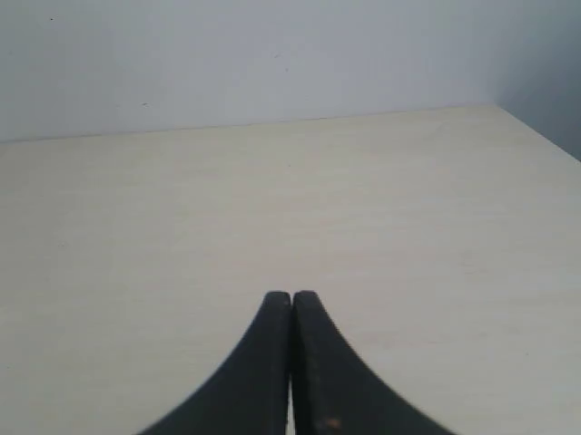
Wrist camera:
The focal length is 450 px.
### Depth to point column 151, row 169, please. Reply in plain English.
The estimated depth of point column 151, row 169 from the camera is 55.2 centimetres.

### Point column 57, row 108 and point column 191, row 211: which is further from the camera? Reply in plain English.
Looking at point column 57, row 108 and point column 191, row 211, the one further back is point column 57, row 108.

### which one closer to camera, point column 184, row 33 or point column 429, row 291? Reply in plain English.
Depth-wise, of point column 184, row 33 and point column 429, row 291, the nearer is point column 429, row 291.

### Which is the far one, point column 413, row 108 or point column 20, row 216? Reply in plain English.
Of point column 413, row 108 and point column 20, row 216, the more remote from the camera is point column 413, row 108.

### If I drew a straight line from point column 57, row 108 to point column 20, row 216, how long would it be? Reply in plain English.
Between point column 57, row 108 and point column 20, row 216, the distance is 20.1 centimetres.

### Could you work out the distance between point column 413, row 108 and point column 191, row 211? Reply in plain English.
The 3D distance between point column 413, row 108 and point column 191, row 211 comes to 38.6 centimetres.

